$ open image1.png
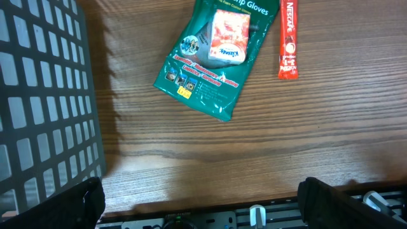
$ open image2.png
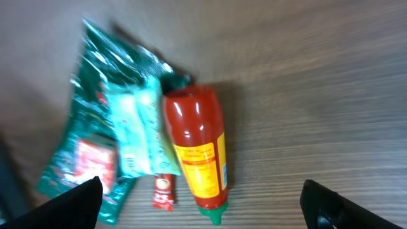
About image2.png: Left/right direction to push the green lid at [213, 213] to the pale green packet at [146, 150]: left.
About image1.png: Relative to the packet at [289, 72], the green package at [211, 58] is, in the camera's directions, 5.1 inches left, 0.7 inches up and 0.9 inches back.
